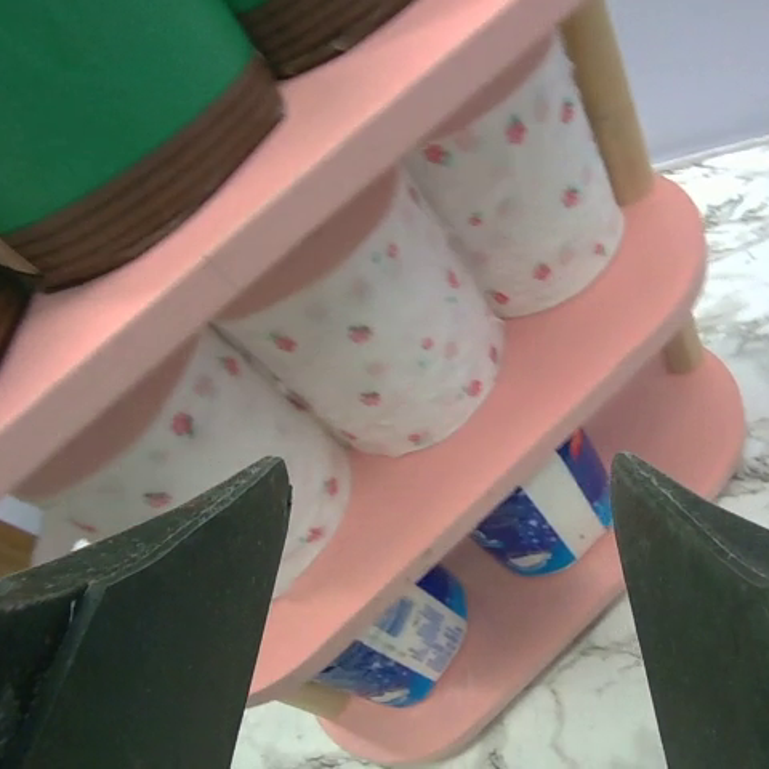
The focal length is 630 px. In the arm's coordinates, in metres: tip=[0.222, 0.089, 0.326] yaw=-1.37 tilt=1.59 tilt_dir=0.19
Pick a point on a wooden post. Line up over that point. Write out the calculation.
Wooden post: pixel (590, 40)
Where the gripper would land: (695, 743)
Gap right in the picture ≈ 0.062 m (as if seen from straight overhead; perspective puts the point's pixel left of the landing spot)
Gap up in the picture ≈ 0.236 m
Picture right, in the arm's axes = (cos(yaw), sin(yaw)) = (cos(-1.37), sin(-1.37)) = (0.199, -0.980)
Picture up, in the arm's axes = (-sin(yaw), cos(yaw)) = (0.980, 0.199)
Move = gap right × picture right + gap up × picture up = 0.062 × (0.199, -0.980) + 0.236 × (0.980, 0.199) = (0.244, -0.014) m
Goal = tip + move = (0.222, 0.089) + (0.244, -0.014) = (0.466, 0.075) m
Distance to move = √(0.244² + (-0.014)²) = 0.244 m
Lined up to begin with (within 0.02 m)? 0.244 ≥ 0.02, so no
